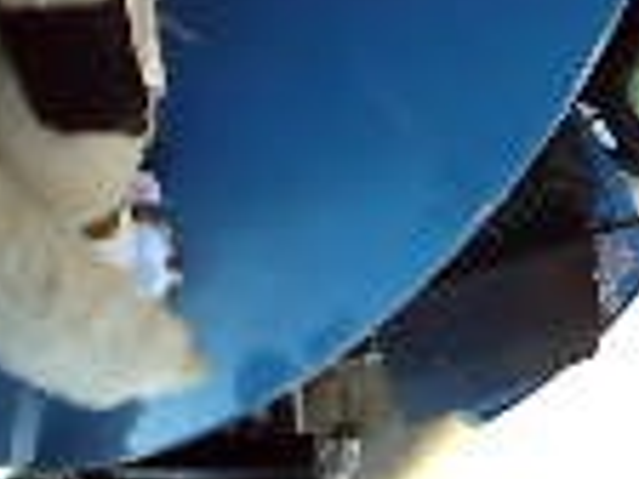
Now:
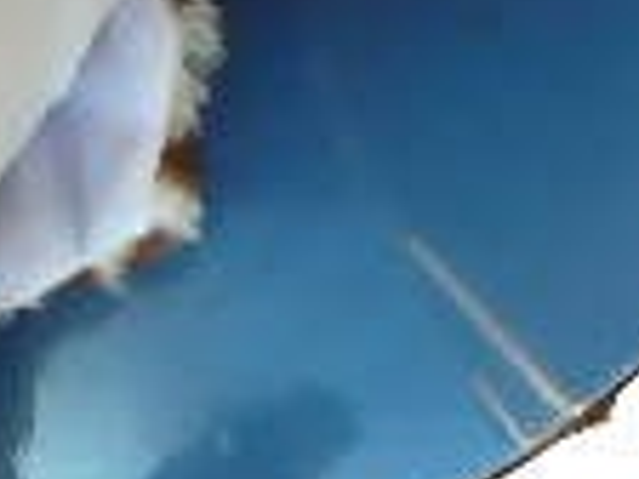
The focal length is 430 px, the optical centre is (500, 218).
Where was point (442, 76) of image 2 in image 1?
[239, 204]
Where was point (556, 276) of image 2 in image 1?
[316, 261]
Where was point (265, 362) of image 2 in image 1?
[215, 304]
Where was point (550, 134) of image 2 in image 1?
[288, 209]
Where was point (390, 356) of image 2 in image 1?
[257, 298]
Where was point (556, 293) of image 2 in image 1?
[319, 268]
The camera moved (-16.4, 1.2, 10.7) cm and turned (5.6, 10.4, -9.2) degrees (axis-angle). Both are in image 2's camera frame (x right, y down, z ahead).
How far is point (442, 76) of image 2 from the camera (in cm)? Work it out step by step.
In image 1: (239, 204)
Lens distortion: too large to triangulate
Depth by eye ~ 7.5 cm
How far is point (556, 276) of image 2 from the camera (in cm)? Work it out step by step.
In image 1: (316, 261)
Lens distortion: too large to triangulate
Depth by eye ~ 10.2 cm
